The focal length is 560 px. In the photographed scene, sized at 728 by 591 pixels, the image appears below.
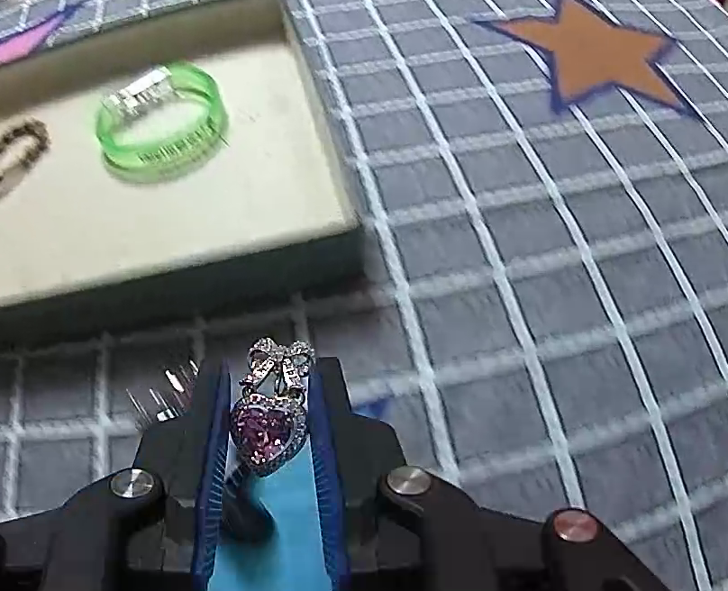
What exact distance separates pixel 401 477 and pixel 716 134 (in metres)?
0.31

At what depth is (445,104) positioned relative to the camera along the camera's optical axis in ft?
0.96

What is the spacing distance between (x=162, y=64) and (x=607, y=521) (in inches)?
13.91

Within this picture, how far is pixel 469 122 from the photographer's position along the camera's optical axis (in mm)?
284

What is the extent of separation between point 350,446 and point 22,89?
359 millimetres

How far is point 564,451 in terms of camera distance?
0.632 ft

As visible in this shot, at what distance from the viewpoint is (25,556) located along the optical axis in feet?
0.19

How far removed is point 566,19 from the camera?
338mm

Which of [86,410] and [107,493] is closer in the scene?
[107,493]

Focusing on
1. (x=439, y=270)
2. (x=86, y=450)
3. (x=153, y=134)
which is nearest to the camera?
(x=86, y=450)

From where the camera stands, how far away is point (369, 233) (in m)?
0.25

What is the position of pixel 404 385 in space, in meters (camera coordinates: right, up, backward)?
(0.016, -0.034, -0.210)

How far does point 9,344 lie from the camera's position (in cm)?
21.6

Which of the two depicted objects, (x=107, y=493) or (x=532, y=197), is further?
(x=532, y=197)

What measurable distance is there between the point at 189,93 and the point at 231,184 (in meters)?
0.09

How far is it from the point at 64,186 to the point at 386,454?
260 millimetres

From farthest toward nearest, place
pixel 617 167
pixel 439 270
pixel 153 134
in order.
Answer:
pixel 153 134
pixel 617 167
pixel 439 270

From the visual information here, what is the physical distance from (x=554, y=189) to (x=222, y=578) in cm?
22.1

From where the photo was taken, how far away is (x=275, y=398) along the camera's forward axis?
117 mm

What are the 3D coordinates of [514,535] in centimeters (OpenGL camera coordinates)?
(2.2, -3.4, -7.2)

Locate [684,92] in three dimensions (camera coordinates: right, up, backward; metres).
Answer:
(0.211, 0.120, -0.295)

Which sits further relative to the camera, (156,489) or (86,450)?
(86,450)

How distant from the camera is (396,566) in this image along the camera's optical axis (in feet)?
0.22
